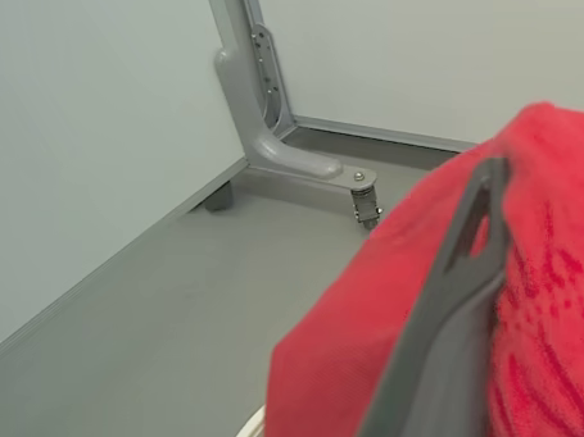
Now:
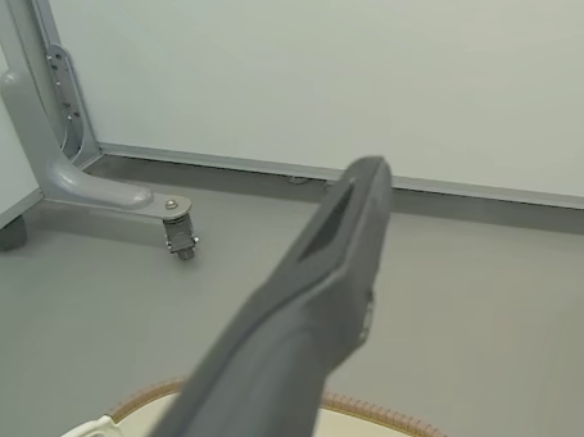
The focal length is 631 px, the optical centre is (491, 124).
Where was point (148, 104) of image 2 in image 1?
[336, 80]
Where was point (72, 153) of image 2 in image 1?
[272, 124]
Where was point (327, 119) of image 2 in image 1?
[505, 99]
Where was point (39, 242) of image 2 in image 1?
[244, 205]
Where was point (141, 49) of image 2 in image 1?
[333, 28]
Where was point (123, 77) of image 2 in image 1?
[316, 55]
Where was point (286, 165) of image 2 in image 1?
[462, 143]
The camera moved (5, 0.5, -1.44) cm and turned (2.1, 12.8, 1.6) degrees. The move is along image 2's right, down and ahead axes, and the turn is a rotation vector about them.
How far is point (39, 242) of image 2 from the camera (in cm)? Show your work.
Same point in image 1: (244, 205)
Lens distortion: too large to triangulate
Depth by eye ~ 88.3 cm
